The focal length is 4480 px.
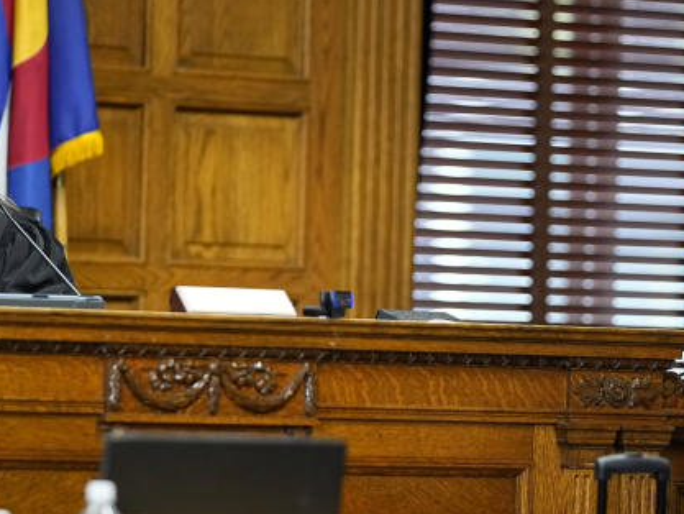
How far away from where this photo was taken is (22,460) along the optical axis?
26.4ft

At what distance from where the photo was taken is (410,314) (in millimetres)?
8878

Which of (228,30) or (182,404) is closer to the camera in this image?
(182,404)

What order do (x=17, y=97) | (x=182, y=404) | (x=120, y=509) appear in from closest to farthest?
(x=120, y=509)
(x=182, y=404)
(x=17, y=97)

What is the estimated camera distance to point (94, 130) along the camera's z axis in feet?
38.5

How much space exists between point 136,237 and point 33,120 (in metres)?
0.79

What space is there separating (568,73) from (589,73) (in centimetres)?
7

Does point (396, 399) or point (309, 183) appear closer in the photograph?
point (396, 399)

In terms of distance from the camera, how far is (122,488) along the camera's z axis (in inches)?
218

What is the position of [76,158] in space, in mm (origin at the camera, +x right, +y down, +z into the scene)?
(-697, -258, 11751)

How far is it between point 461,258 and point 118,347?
17.4 feet

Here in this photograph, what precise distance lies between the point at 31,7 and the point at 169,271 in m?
1.03

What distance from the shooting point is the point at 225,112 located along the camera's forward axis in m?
12.5

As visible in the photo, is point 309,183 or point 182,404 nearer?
point 182,404

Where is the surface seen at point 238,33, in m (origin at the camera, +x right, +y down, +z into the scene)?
(-0.29, -0.62, 12.52)

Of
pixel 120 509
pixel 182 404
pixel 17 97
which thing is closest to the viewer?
pixel 120 509

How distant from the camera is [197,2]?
12.5m

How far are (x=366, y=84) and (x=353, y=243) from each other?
466 millimetres

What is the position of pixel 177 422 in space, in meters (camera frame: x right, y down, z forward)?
(-0.30, 0.30, 8.24)

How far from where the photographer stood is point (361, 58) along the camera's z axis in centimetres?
1269

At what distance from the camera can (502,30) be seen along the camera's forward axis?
13.5 meters

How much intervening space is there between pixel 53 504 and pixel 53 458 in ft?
0.28

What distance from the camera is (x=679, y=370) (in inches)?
354
